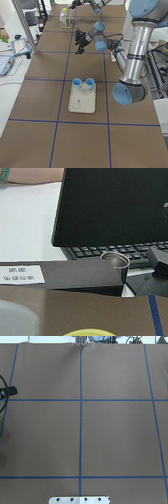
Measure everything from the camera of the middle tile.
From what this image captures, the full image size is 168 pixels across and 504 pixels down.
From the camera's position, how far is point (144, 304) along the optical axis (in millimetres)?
532

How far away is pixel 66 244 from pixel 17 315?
1.138ft

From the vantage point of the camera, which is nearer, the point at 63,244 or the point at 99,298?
the point at 99,298

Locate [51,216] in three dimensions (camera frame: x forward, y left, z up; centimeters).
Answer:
(96.0, 8.2, 8.8)

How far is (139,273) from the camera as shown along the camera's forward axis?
0.79 m

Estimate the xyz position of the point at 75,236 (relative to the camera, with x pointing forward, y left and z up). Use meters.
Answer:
(0.574, 0.013, 0.023)

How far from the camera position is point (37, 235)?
868 millimetres

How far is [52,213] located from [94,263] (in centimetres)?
33.9

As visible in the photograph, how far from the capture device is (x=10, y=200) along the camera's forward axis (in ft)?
3.30

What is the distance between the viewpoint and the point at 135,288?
731 millimetres

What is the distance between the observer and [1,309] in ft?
0.77

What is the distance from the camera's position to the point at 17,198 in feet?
3.35

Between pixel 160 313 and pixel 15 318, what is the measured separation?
1.061 ft

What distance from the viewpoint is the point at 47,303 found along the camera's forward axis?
51.0 centimetres

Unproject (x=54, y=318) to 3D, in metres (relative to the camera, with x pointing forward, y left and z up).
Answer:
(0.487, 0.036, -0.082)

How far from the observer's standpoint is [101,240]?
595 millimetres

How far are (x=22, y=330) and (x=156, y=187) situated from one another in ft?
1.31

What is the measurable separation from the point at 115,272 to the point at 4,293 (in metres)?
0.22

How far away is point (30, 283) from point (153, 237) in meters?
0.21
